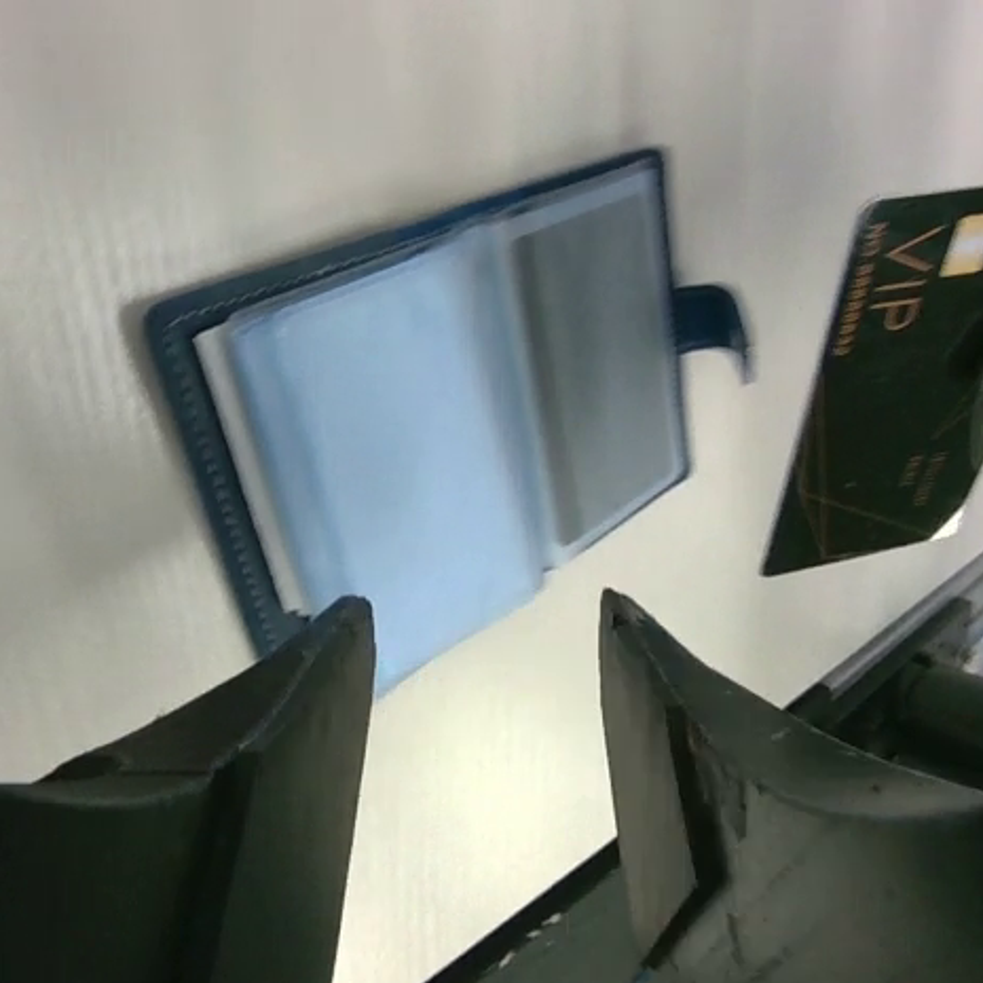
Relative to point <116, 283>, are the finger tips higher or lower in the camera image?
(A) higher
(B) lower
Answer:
B
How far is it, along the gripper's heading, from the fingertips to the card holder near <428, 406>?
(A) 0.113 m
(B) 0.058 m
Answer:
B
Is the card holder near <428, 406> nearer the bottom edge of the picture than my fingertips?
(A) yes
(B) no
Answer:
B
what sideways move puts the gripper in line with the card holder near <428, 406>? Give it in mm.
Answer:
13 mm to the left
